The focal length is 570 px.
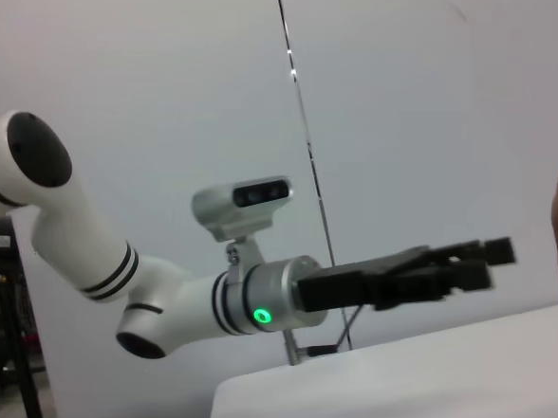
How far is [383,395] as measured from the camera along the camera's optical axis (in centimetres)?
69.0

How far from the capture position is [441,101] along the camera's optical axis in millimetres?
839

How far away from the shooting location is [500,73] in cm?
84.0

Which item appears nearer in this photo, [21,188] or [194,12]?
[21,188]

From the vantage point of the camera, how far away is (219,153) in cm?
83.1

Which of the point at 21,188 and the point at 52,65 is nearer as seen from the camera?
the point at 21,188

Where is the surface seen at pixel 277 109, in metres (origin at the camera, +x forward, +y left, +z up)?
(0.827, 0.002, 0.144)

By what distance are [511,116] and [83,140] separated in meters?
0.621

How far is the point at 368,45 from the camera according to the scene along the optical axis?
82.3 centimetres

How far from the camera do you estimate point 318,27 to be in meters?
0.817

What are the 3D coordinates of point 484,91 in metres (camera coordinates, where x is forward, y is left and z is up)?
(0.841, -0.300, 0.172)

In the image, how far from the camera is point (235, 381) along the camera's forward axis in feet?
2.729

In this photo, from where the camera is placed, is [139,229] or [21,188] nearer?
[21,188]

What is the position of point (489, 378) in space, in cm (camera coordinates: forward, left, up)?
(68.1, -24.8, -20.1)

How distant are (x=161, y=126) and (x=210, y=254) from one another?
0.649 feet

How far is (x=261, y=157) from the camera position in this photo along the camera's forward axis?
83.4cm

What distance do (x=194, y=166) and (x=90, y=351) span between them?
0.302m

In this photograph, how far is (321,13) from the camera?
2.672 ft

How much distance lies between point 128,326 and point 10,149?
0.219 metres

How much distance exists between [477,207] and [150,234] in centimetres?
48.6

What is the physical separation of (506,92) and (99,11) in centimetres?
59.2
